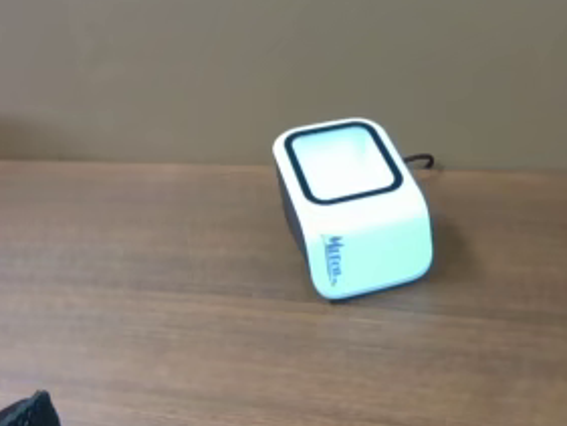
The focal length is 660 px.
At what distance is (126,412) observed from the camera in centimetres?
38.9

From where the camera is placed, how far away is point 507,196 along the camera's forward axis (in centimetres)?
55.9

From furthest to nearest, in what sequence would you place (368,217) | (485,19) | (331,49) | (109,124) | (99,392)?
(109,124) > (331,49) > (485,19) > (368,217) > (99,392)

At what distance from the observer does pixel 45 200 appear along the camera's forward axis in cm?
68.4

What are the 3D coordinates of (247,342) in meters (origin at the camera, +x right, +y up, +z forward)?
(-0.021, -0.083, 0.432)

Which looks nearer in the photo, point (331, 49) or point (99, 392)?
point (99, 392)

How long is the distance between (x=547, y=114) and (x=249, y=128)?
29.6 cm

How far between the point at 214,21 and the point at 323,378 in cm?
38.7

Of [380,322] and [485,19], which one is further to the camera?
[485,19]

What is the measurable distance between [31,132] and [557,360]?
633 mm

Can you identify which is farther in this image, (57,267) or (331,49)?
(331,49)

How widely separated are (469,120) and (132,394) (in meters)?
0.378

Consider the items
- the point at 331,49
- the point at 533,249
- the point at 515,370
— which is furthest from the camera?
the point at 331,49

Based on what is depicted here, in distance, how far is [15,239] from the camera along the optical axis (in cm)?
61.2

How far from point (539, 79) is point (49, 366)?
44.6 cm

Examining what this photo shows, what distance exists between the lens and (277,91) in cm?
65.1

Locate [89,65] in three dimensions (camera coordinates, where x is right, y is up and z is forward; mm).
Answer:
(-198, 155, 712)

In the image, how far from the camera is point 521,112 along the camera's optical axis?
0.574 m

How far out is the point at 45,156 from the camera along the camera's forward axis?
0.794 metres

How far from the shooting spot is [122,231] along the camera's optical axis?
0.600 metres

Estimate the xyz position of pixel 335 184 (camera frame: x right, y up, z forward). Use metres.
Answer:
(0.039, 0.020, 0.462)

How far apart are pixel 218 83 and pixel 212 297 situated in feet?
0.872

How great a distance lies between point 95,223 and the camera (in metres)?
0.620
